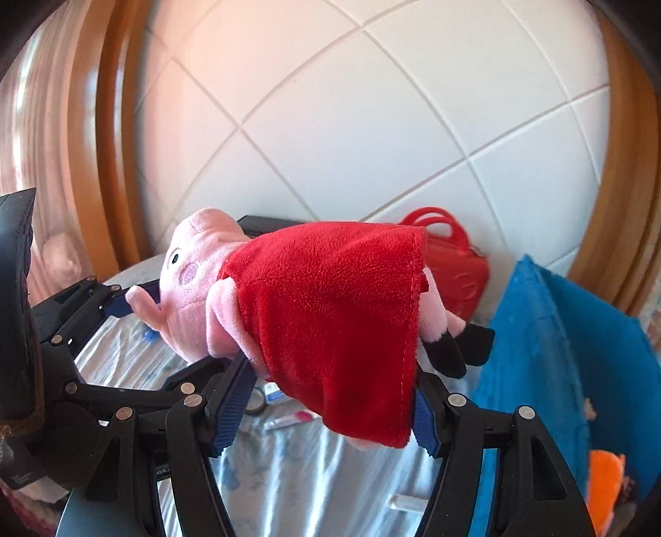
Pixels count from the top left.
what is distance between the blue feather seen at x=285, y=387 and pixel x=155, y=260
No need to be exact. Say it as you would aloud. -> blue feather not found
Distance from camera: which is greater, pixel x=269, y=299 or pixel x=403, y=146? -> pixel x=403, y=146
